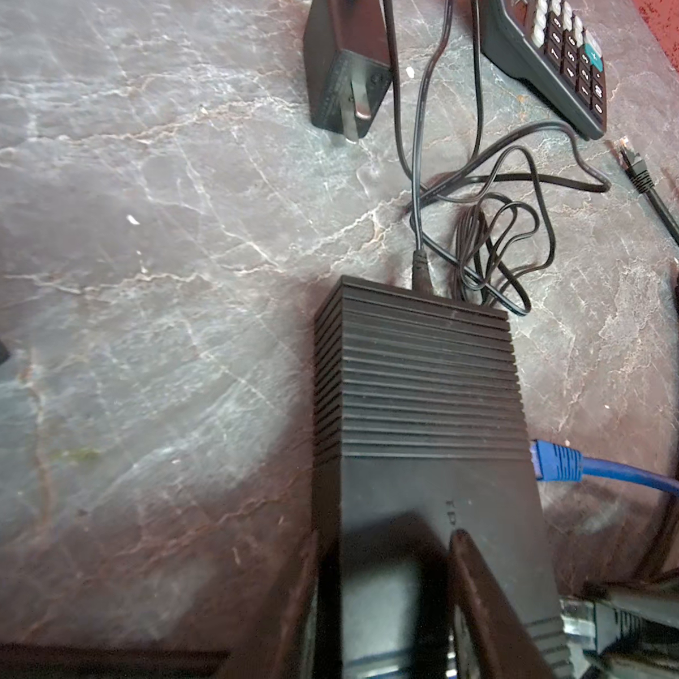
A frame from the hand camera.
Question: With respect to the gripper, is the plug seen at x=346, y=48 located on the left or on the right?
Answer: For alignment with the plug seen at x=346, y=48, the direction of travel is left.

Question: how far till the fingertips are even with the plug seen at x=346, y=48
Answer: For the fingertips to be even with the plug seen at x=346, y=48, the arm must advance 4.4 inches.

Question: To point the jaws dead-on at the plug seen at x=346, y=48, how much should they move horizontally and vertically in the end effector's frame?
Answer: The sideways and vertical offset from the gripper's axis to the plug seen at x=346, y=48 is 0.5 inches left and 4.5 inches up.

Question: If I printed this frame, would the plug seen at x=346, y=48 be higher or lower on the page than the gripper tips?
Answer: In the frame, the plug seen at x=346, y=48 appears higher than the gripper tips.

